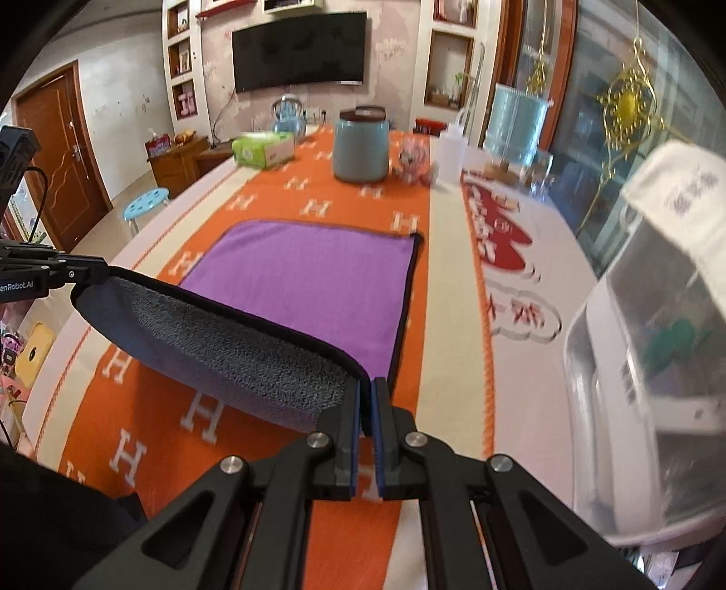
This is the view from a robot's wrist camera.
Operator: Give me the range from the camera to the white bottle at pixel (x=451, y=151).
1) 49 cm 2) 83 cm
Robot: 1)
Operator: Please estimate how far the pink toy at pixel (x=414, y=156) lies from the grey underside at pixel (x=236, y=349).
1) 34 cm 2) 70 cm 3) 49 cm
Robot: 3)
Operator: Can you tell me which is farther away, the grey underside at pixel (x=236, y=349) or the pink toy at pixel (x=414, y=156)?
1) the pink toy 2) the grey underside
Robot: 1)
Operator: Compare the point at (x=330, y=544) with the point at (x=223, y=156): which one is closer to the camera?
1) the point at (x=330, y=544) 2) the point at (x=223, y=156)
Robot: 1)
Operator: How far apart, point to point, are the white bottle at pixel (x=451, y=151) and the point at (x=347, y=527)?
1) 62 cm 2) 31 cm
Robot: 1)
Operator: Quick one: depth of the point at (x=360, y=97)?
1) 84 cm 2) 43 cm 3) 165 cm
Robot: 3)
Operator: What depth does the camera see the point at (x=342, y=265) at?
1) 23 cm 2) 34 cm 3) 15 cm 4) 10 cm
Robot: 2)
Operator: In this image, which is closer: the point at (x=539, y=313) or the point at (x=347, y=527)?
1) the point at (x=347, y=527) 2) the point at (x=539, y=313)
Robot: 1)
